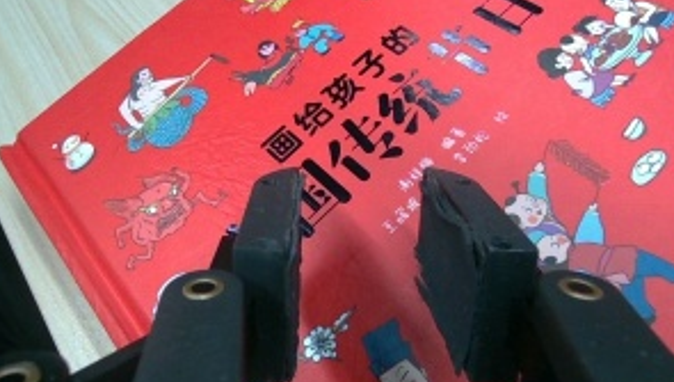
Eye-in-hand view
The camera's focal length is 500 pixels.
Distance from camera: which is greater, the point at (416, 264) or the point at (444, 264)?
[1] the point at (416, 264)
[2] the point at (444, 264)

1

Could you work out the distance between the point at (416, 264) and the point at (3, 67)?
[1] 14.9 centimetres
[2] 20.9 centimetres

2

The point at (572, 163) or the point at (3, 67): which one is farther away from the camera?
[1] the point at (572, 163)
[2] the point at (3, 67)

2

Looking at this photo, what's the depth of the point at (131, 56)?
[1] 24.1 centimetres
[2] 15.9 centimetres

2

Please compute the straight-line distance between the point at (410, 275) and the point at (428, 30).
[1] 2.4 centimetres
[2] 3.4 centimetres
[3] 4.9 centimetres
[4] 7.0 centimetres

4

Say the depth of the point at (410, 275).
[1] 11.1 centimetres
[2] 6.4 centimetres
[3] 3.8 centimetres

1

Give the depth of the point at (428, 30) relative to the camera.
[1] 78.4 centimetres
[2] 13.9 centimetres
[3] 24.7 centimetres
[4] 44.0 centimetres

2

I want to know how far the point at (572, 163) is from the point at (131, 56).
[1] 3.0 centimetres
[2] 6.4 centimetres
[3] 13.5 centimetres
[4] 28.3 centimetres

3

